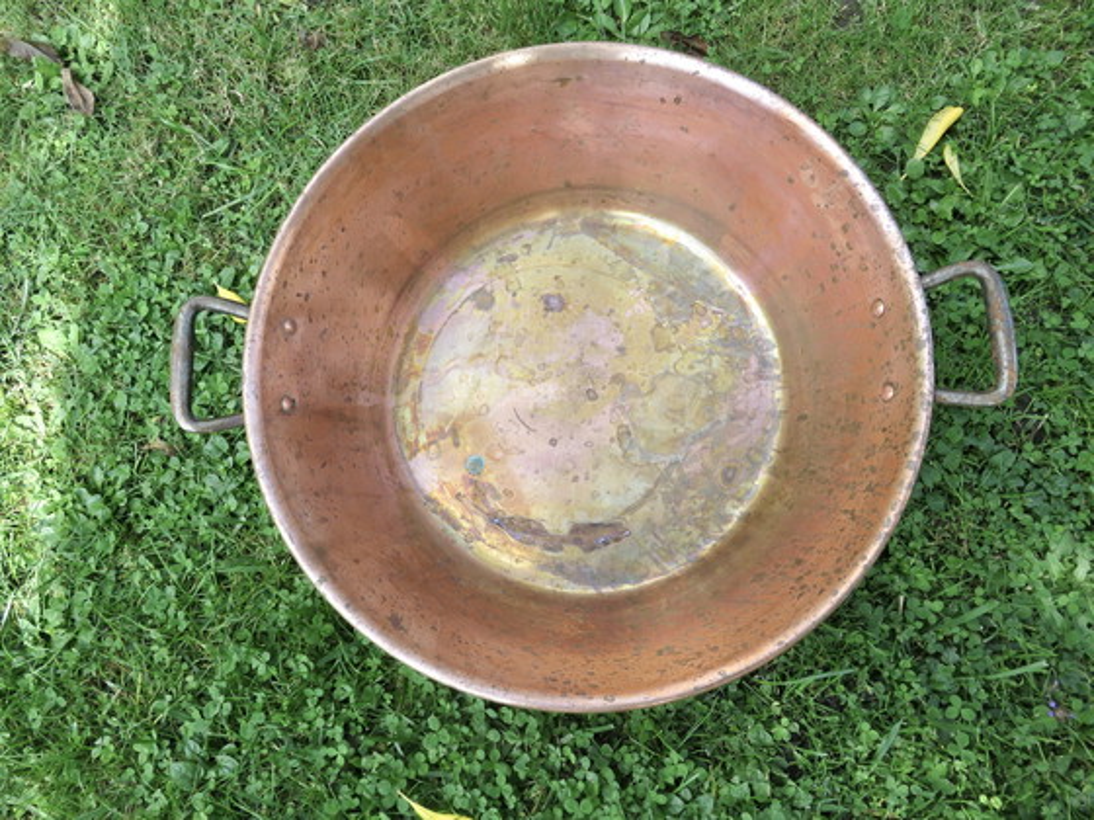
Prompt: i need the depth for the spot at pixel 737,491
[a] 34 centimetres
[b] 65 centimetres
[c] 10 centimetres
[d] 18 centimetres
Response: [b]

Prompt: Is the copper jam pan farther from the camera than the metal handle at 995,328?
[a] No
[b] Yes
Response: [b]

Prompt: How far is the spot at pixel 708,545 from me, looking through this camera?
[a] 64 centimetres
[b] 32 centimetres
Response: [a]

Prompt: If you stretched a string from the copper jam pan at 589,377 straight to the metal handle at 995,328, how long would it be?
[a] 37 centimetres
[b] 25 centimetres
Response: [b]

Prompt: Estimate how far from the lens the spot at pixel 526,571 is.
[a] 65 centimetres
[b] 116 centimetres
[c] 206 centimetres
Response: [a]

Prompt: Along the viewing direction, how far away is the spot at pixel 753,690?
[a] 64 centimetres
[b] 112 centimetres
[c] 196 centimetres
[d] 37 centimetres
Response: [a]

